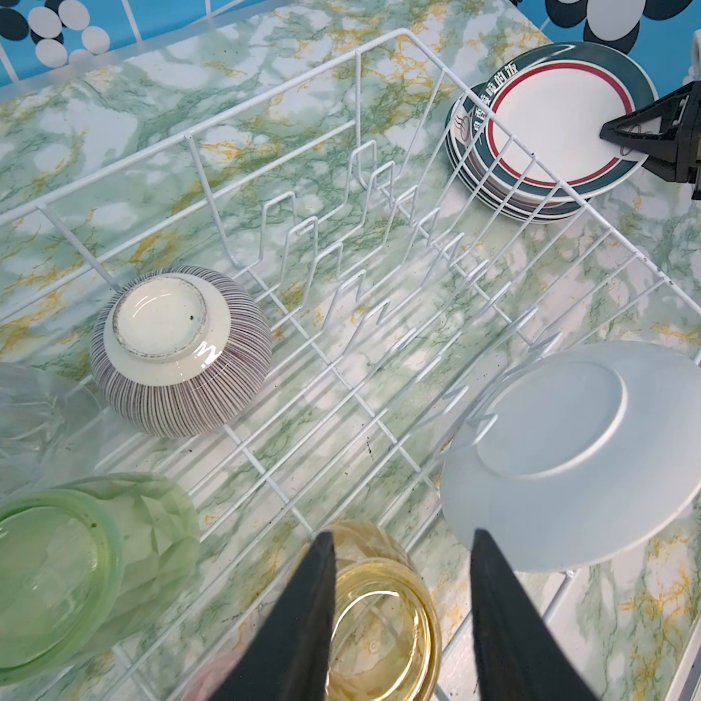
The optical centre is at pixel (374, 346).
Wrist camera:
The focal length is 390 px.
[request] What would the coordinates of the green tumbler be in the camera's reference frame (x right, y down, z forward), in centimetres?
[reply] (-13.3, 9.2, 15.8)
